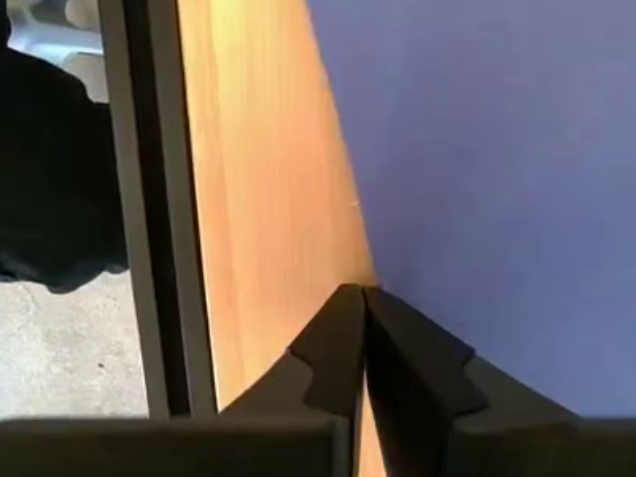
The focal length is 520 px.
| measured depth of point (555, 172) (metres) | 0.09 |
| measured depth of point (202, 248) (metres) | 0.11 |
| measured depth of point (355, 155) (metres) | 0.10 |
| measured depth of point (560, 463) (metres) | 0.04 |
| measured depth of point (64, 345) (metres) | 0.96 |
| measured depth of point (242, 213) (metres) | 0.11 |
